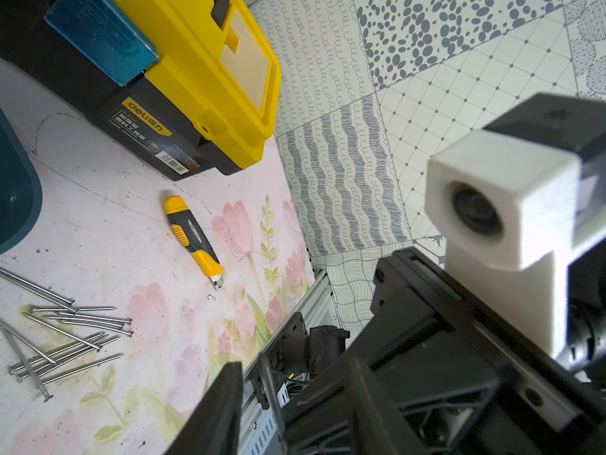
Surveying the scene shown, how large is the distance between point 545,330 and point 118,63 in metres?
0.327

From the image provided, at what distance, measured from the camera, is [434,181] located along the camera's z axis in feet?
0.304

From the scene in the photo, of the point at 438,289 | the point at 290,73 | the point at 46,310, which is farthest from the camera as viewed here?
the point at 290,73

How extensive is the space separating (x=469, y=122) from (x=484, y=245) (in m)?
0.631

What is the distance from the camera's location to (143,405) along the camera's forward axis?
12.23 inches

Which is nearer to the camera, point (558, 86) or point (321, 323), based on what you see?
point (558, 86)

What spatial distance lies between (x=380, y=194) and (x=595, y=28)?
0.455 metres

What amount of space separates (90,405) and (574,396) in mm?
368

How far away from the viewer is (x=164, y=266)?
1.199 feet

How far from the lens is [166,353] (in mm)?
346

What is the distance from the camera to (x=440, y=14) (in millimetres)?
570

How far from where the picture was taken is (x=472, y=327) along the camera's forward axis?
11.8 centimetres

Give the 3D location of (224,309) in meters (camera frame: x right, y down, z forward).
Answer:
(-0.131, 0.126, 0.445)

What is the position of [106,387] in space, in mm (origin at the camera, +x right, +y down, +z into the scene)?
(-208, 157, 282)

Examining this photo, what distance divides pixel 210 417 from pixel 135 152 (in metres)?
0.365

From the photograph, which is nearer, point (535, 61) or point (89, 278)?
point (89, 278)

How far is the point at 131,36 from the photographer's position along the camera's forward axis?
210mm

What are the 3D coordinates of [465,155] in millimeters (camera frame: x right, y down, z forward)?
(49, -21, 83)

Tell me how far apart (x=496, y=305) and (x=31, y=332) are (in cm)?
35.4

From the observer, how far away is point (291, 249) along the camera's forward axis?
26.52 inches

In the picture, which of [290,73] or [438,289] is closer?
[438,289]

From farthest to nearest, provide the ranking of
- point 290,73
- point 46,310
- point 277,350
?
1. point 290,73
2. point 277,350
3. point 46,310

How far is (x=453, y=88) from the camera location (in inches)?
23.27
